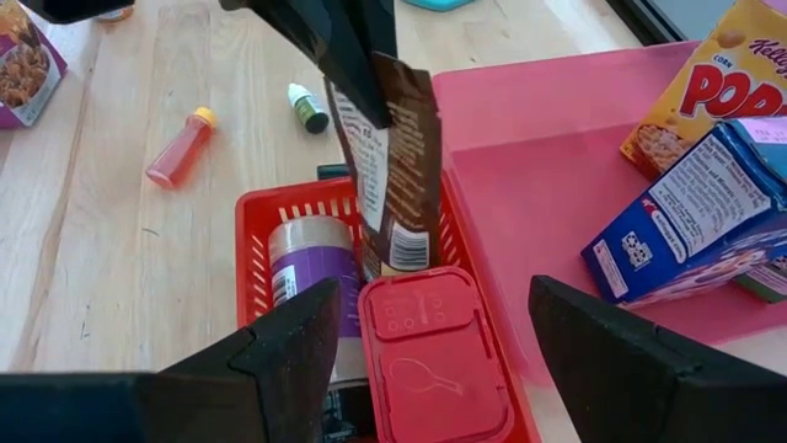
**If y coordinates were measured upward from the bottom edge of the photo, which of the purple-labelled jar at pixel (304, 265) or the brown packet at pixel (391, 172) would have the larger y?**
the brown packet

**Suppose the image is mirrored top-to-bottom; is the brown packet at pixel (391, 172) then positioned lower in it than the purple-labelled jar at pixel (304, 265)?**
yes

